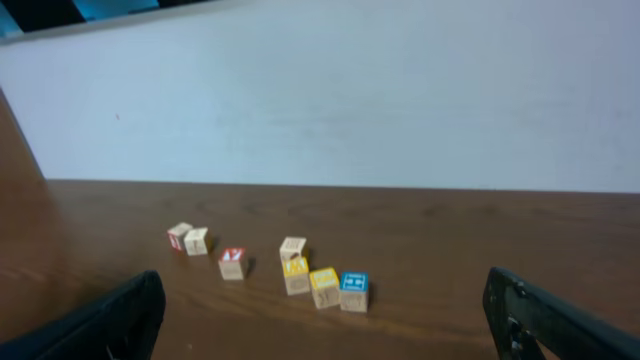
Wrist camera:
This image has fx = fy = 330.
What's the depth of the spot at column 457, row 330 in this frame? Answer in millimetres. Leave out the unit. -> 324
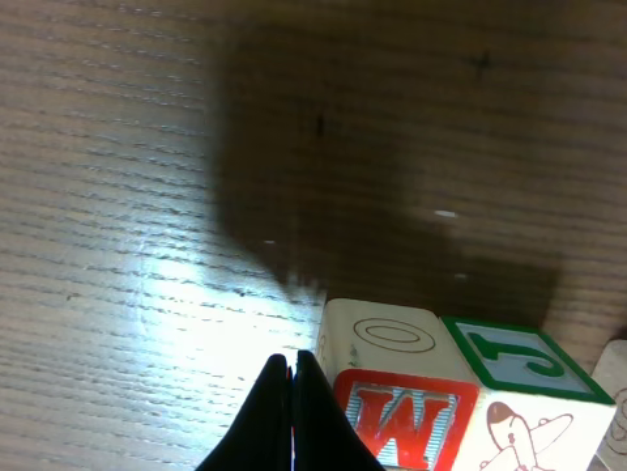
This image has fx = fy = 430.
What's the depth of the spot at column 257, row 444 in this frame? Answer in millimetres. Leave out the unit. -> 58
